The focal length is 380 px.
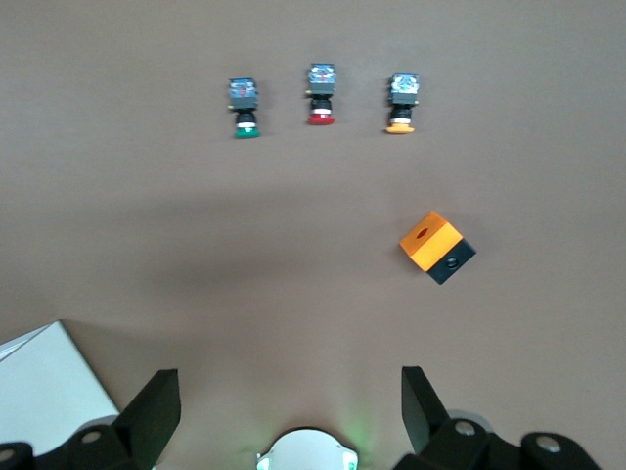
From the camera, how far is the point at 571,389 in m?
0.686

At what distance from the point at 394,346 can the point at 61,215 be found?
23.13 inches

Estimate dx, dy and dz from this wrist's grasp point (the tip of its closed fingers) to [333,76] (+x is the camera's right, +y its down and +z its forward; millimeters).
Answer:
(35, -279, 354)

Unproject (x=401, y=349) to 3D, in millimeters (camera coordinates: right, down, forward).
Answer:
(151, 197, 661)

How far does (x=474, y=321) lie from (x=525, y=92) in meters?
0.371

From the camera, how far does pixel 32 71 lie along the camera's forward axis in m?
0.535

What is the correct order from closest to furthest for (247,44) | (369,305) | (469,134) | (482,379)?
1. (247,44)
2. (469,134)
3. (369,305)
4. (482,379)

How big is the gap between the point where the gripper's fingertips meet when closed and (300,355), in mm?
521

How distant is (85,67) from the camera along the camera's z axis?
0.534m

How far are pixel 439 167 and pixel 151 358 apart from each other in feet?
1.907

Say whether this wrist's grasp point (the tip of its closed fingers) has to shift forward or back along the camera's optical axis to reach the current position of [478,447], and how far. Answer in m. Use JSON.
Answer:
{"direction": "back", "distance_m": 0.067}

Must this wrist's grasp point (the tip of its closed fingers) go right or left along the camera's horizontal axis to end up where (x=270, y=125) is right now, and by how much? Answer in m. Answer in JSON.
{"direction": "left", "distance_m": 0.055}

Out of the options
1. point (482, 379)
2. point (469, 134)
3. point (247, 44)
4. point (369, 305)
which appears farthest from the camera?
point (482, 379)

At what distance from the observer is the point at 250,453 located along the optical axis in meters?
0.720

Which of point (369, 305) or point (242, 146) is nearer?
point (242, 146)

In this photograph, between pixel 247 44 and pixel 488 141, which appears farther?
pixel 488 141

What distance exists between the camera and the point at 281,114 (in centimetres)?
55.4

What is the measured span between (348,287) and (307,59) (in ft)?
1.162

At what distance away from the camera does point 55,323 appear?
625 mm

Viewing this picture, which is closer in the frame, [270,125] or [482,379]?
[270,125]

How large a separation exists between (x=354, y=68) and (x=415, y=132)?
0.129 meters

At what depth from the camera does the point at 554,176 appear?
0.580m

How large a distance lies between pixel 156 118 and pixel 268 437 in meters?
0.591

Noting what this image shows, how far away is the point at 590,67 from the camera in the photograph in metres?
0.538

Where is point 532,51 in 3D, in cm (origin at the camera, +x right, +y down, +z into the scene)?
(30.8, -26.3, 53.2)

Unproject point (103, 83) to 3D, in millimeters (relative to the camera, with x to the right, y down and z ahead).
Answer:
(-305, -220, 540)

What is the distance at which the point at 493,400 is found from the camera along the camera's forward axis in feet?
2.268
